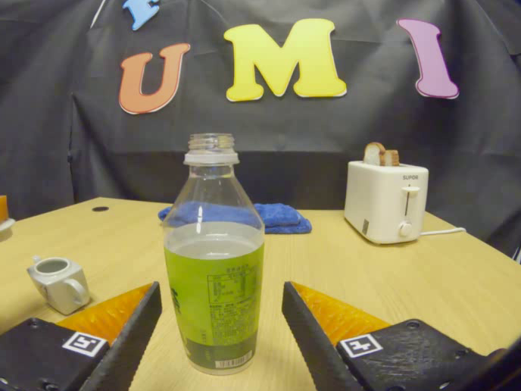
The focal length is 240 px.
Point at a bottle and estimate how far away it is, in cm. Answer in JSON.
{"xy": [212, 222], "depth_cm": 13.0}
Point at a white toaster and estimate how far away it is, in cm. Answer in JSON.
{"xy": [384, 188], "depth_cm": 38.0}
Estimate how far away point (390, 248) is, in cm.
37.5
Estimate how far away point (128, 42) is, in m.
0.870
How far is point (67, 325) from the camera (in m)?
0.075
